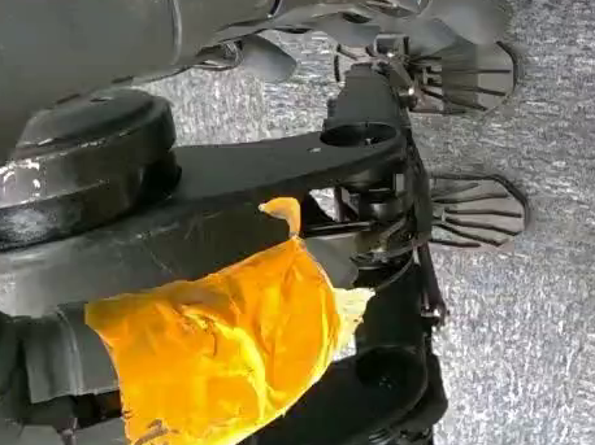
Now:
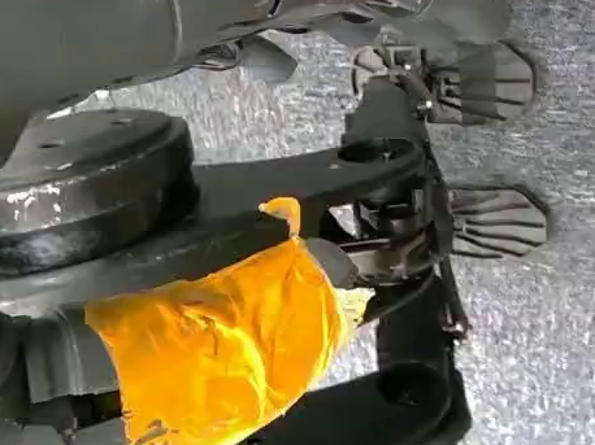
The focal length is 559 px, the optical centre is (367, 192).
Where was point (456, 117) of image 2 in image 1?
[438, 106]
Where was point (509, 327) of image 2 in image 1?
[486, 315]
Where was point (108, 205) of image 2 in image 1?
[89, 182]
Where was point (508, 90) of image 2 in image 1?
[489, 80]
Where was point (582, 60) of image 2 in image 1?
[562, 52]
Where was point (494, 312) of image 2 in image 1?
[471, 300]
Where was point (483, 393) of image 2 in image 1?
[459, 381]
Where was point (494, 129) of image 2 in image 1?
[475, 119]
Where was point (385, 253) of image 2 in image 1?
[365, 236]
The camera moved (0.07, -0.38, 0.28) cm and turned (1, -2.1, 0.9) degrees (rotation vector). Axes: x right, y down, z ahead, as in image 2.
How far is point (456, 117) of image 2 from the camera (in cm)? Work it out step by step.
In image 1: (438, 106)
Lens distortion: small
Without the rotation = (438, 106) rotated by (-1, 2.1, -0.9) degrees = (457, 114)
Shift in y = 114 - 117 = -3 px, too small to triangulate
Depth ≈ 72.4 cm
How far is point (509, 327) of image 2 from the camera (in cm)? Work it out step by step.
In image 1: (486, 315)
Lens distortion: small
Without the rotation = (486, 315) rotated by (-1, 2.1, -0.9) degrees = (510, 324)
Shift in y = 324 - 327 = -3 px, too small to triangulate
Depth ≈ 84.7 cm
